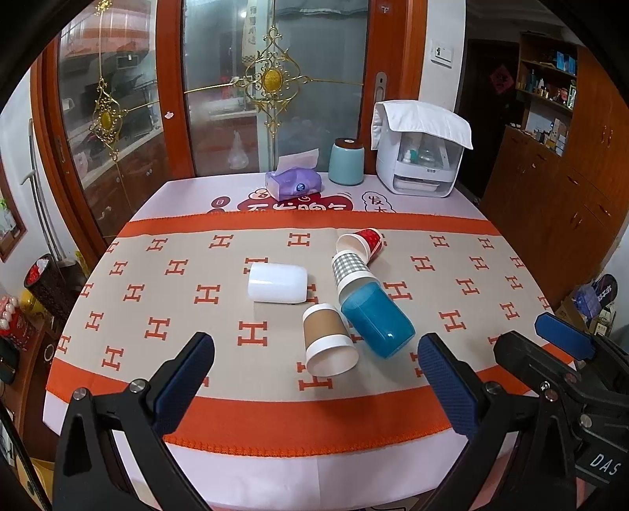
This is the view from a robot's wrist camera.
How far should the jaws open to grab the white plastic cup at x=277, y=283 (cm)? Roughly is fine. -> 6 centimetres
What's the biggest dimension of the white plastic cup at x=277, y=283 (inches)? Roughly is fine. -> 4 inches
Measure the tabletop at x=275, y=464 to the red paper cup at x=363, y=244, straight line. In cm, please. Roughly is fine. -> 37 centimetres
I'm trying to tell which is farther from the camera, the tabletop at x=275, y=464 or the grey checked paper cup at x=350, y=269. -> the grey checked paper cup
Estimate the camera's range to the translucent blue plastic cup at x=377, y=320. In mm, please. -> 325 millimetres
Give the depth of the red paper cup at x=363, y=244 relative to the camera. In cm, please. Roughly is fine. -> 42 centimetres
